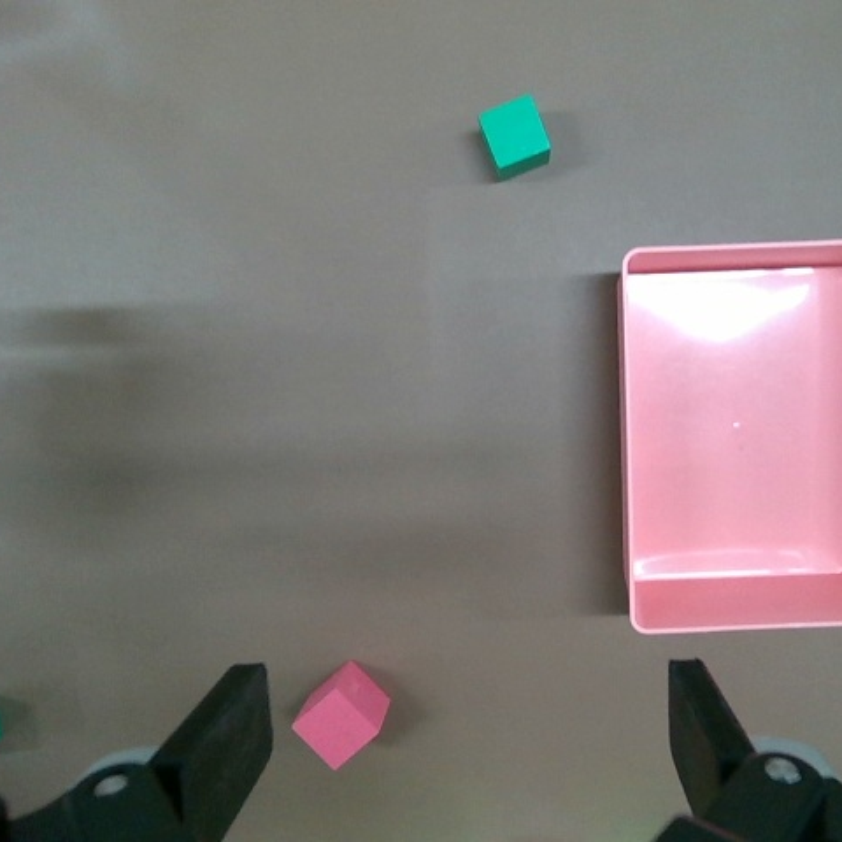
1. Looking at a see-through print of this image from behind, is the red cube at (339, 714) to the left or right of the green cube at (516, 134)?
Right
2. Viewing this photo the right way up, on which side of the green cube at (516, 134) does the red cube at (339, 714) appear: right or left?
Left
